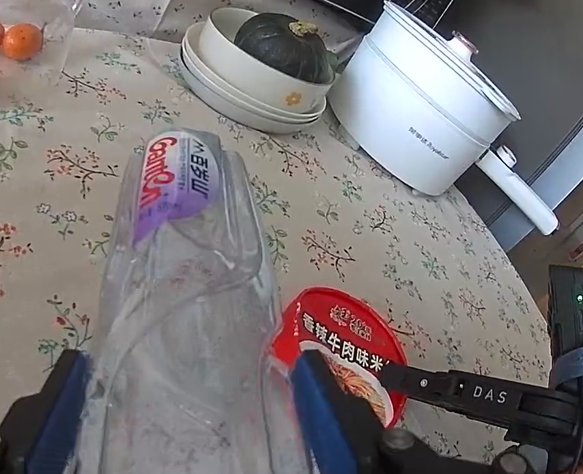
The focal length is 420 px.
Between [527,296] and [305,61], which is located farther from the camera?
[527,296]

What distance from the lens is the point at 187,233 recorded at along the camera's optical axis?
0.139 meters

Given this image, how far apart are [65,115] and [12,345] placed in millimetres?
204

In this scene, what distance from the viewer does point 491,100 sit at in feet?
1.421

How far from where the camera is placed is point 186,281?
0.129 meters

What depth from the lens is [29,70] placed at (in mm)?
306

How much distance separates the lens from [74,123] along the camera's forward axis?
29.6 cm

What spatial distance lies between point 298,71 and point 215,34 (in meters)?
0.088

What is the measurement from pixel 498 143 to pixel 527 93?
119 mm

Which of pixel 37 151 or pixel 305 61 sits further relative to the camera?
pixel 305 61

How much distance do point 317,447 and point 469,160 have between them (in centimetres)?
51.0

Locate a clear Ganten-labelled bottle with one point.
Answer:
[194,369]

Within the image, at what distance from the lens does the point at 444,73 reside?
16.99 inches

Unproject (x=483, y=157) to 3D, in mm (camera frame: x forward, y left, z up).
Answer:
(570, -290, 116)

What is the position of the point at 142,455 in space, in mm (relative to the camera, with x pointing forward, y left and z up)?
(80, 31, -49)

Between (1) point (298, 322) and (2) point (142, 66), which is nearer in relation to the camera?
(1) point (298, 322)

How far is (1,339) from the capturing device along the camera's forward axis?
0.171 m

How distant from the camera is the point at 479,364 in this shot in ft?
1.303
